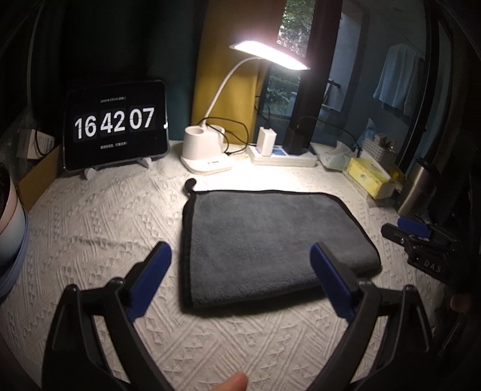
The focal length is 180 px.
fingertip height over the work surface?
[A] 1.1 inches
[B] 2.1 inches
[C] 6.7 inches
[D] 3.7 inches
[D] 3.7 inches
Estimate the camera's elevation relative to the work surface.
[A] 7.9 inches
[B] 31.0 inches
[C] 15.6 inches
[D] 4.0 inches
[A] 7.9 inches
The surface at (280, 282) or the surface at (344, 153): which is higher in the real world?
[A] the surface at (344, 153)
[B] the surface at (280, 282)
[A] the surface at (344, 153)
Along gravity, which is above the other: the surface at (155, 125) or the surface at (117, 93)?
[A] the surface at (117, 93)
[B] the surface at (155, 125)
[A] the surface at (117, 93)
